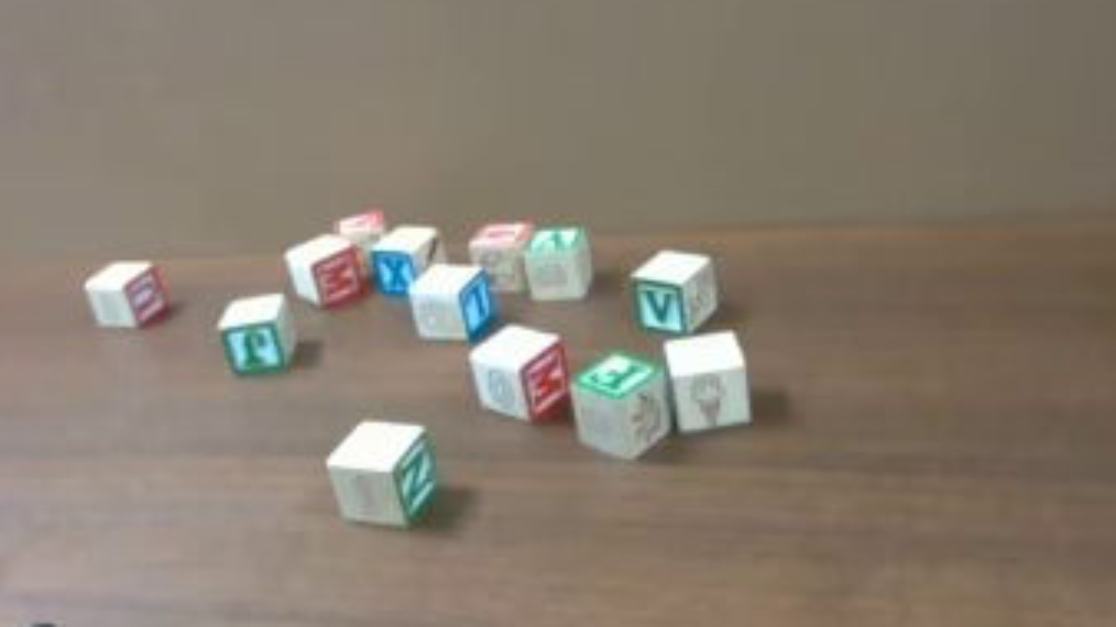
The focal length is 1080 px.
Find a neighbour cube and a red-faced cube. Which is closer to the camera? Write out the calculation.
Neighbour cube: pixel (516, 361), depth: about 46.8 cm
Red-faced cube: pixel (318, 259), depth: about 61.5 cm
Depths: 46.8 < 61.5
Answer: neighbour cube
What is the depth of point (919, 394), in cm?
44.7
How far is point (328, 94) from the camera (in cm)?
66.0
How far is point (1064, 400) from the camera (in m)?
0.42
